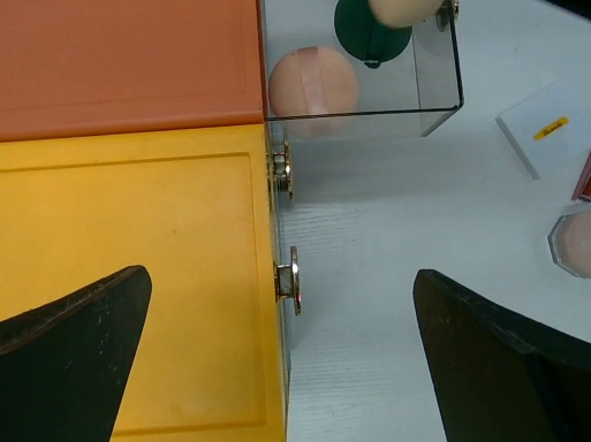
1. what's the forward distance to the metal knob seen at (286, 276) from the fingertips along the approach axis
In inches, please.
2.2
2. Given the gripper's current pointing direction, how far ahead of the fingertips is the yellow drawer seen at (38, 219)? In inches, please.
2.4
3. Could you work out how far sideways the hand needs to shift to line up with the yellow drawer? In inches, please.
left 4.9
4. Check whether the end effector's approach axis comes within 2 inches of the metal knob seen at (286, 276).
no
